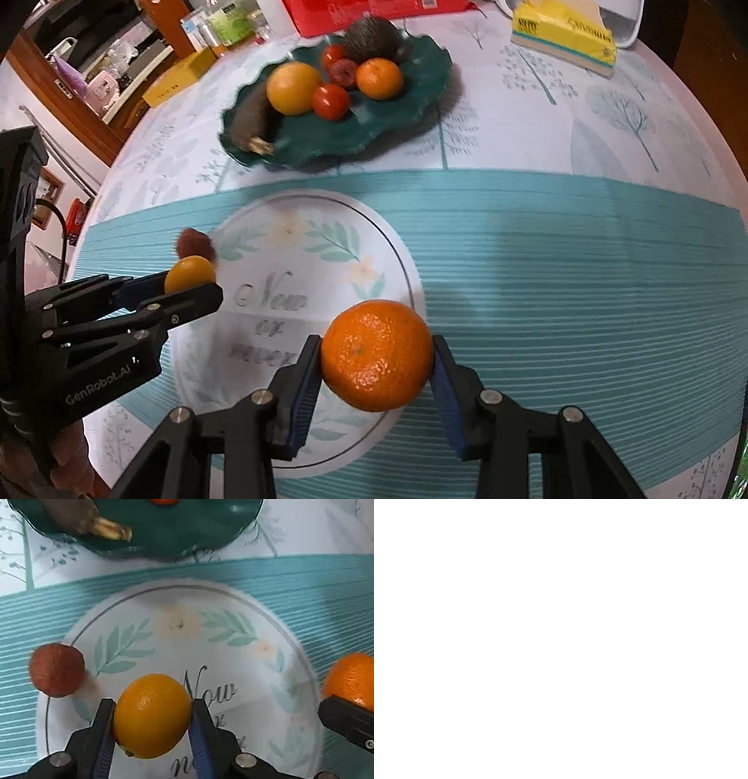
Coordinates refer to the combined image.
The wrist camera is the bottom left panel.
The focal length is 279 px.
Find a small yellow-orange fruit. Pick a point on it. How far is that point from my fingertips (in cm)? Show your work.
Where the fingertips would meet: pixel (147, 710), depth ≈ 13.1 cm
Small yellow-orange fruit: pixel (149, 709), depth ≈ 10.2 cm
Forward = object depth − fingertip depth = 10.2 − 13.1 = -2.9 cm
Right of the fingertips ≈ 0.1 cm
Down from the fingertips ≈ -0.8 cm
Distance = √(forward² + right² + down²) = √((-2.9)² + 0.1² + (-0.8)²) = 3.0 cm
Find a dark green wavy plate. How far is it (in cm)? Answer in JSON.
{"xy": [195, 539], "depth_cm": 19.3}
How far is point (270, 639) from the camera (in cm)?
19.5
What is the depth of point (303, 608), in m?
0.210
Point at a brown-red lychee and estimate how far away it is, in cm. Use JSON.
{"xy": [56, 671], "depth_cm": 14.0}
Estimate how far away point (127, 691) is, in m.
0.109
